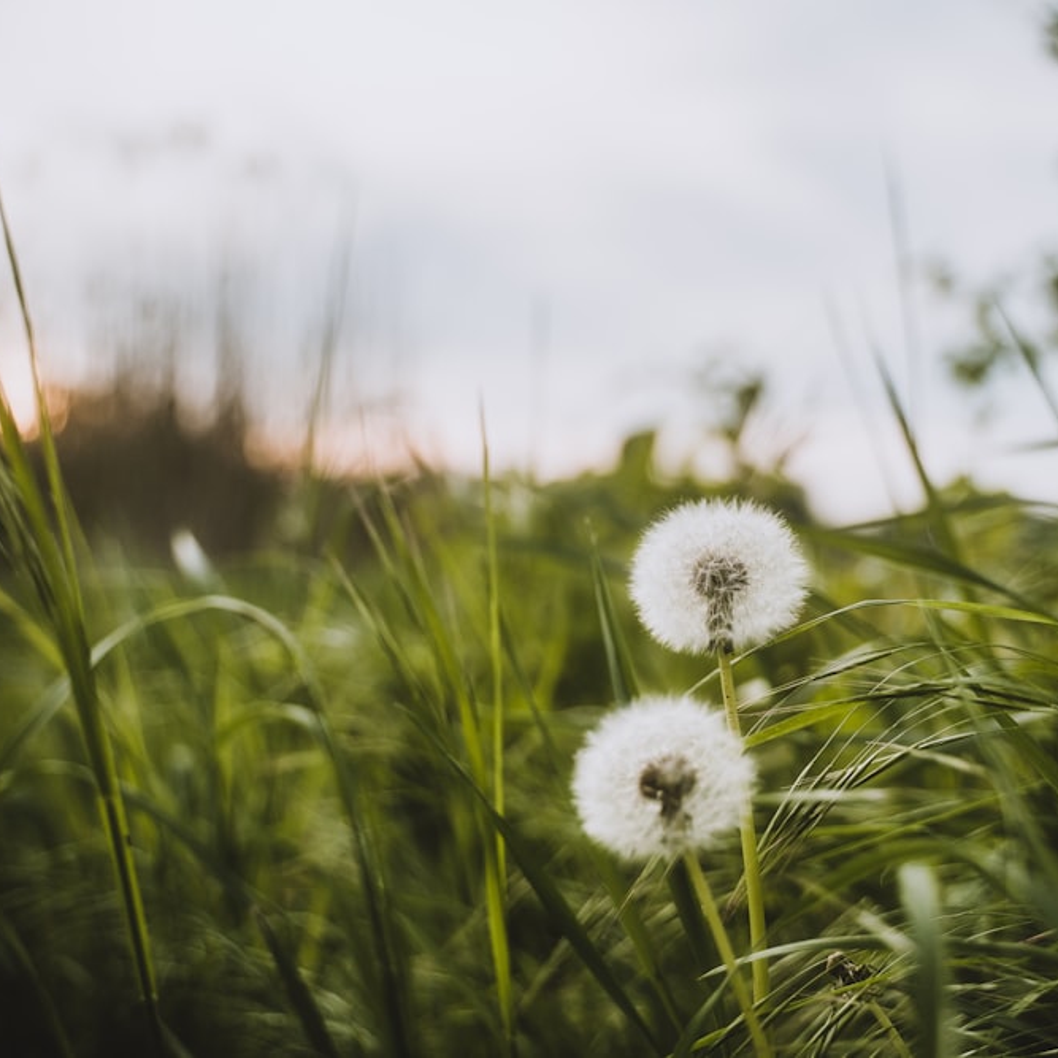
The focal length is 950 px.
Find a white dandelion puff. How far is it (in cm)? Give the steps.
Position in the image: (662, 779)
Opposite edges: (573, 798), (751, 760)
Apparent span = sqrt((751 - 573)^2 + (798 - 760)^2) = 182 px
Physical span: about 4.2 cm
Distance from the camera = focal length * physical span / apparent span = 950 * 4.2 / 182 = 21.9 cm
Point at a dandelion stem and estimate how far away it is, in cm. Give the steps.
Position in the image: (747, 844)
Opposite edges: (725, 647), (763, 1000)
Apparent span = sqrt((763 - 725)^2 + (1000 - 647)^2) = 355 px
Physical span: about 8.5 cm
Distance from the camera = focal length * physical span / apparent span = 950 * 8.5 / 355 = 22.7 cm
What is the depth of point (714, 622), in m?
0.249
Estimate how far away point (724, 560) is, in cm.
25.7
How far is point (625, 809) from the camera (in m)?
0.227
